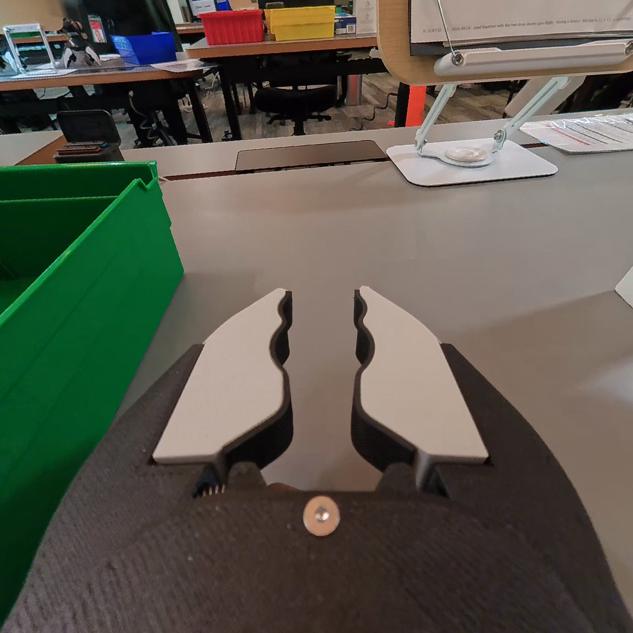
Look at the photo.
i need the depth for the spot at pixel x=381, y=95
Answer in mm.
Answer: Approx. 3977 mm
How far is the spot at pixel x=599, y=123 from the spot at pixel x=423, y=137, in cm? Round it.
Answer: Approx. 42 cm
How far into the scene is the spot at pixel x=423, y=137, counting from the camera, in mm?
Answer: Approx. 453 mm
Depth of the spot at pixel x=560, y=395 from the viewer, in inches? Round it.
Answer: Approx. 8 in
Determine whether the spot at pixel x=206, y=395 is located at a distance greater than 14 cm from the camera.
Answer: No
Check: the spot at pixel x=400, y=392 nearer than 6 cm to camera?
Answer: No
